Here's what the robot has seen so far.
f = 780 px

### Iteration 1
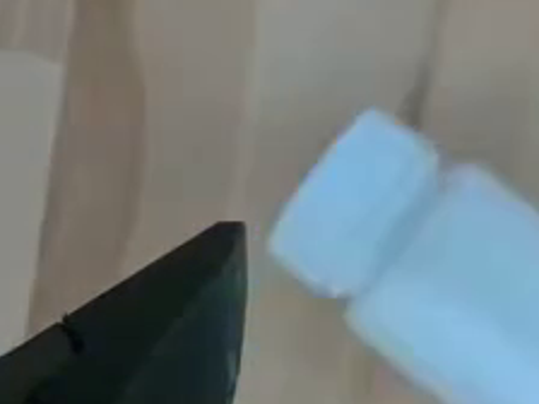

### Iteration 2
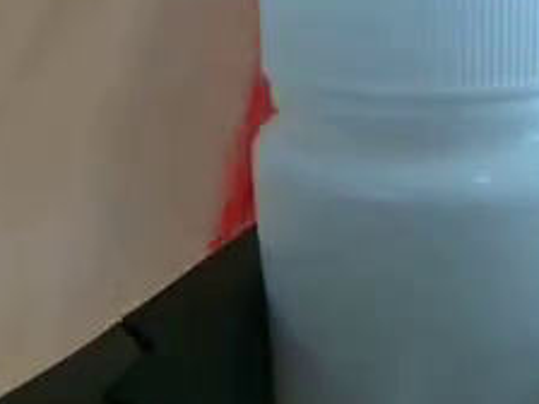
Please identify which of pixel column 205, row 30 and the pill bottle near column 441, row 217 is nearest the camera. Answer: the pill bottle near column 441, row 217
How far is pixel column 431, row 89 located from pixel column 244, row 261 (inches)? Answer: ~1.3 inches
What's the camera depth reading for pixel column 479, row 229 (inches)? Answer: ~2.8 inches
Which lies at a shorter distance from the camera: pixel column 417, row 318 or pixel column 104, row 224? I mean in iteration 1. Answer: pixel column 417, row 318
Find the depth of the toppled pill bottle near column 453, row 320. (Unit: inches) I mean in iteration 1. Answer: ~5.2 inches
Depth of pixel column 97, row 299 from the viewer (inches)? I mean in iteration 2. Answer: ~9.3 inches
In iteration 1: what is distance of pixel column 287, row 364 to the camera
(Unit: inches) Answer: ~7.1 inches
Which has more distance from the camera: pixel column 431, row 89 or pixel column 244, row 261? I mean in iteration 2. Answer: pixel column 244, row 261
